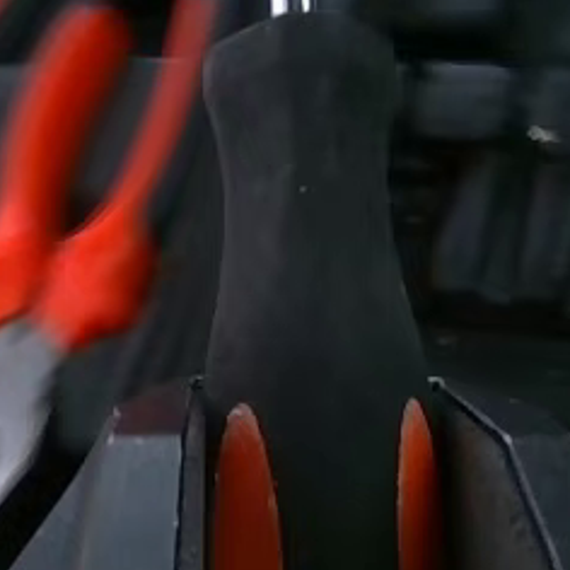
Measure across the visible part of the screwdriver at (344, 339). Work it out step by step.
Physical span ≈ 2.0 cm
Edge pixels: (211, 341), (418, 339)
Span in pixels = √((418 - 211)² + (341 - 339)²) = 207 px
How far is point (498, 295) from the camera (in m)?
0.179
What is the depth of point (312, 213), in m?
0.093
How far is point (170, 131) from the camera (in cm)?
21.1
